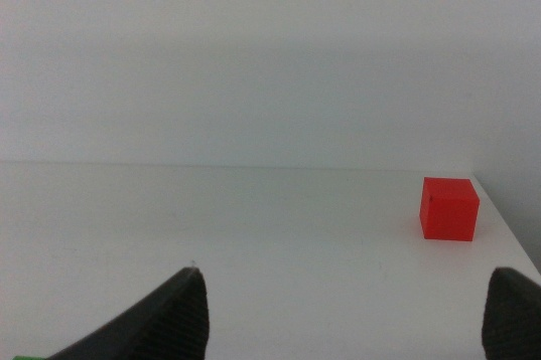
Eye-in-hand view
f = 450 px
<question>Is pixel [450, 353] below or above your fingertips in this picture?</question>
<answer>below</answer>
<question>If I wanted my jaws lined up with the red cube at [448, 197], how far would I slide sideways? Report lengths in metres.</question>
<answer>right 0.123 m</answer>
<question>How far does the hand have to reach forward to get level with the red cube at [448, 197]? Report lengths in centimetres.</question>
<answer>33.9 cm</answer>
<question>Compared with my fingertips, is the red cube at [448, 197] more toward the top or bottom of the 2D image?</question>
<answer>top</answer>
